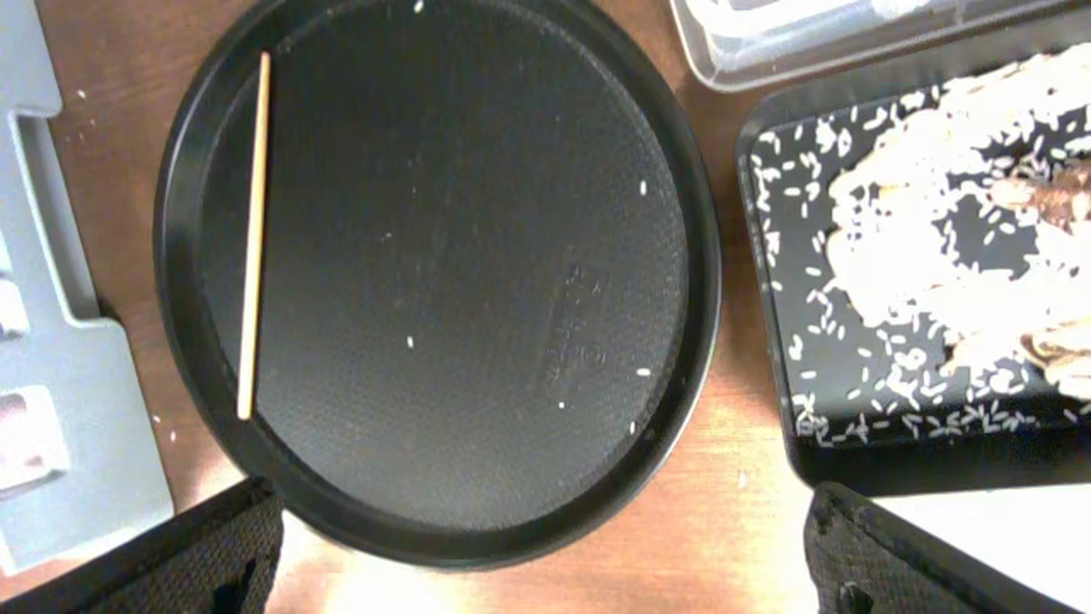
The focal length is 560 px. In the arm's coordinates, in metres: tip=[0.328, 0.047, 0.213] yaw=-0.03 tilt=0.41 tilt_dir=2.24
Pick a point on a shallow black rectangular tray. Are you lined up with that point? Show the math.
Shallow black rectangular tray: at (1032, 454)
Spot straight below the gripper: (648, 325)
Error right in the picture ≈ 0.175 m
Error up in the picture ≈ -0.049 m
Picture right, in the arm's axes = (cos(yaw), sin(yaw)) = (cos(-0.03), sin(-0.03)) = (1.000, -0.030)
Picture up, in the arm's axes = (-sin(yaw), cos(yaw)) = (0.030, 1.000)
Move = error right × picture right + error up × picture up = 0.175 × (1.000, -0.030) + (-0.049) × (0.030, 1.000) = (0.174, -0.054) m
Goal = tip + move = (0.328, 0.047) + (0.174, -0.054) = (0.502, -0.007) m
Distance to move = √(0.174² + (-0.054)²) = 0.182 m
Lined up (within 0.02 m)? 0.182 ≥ 0.02, so no
